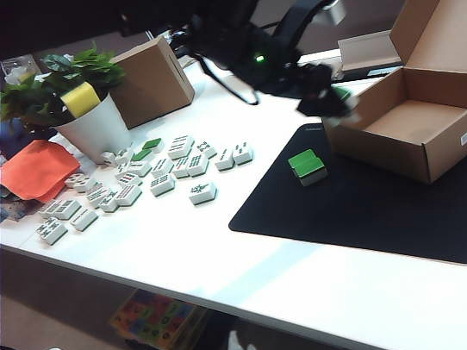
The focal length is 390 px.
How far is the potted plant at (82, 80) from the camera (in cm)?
99.9
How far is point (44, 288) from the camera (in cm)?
213.9
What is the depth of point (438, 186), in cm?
51.5
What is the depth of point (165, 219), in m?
0.716
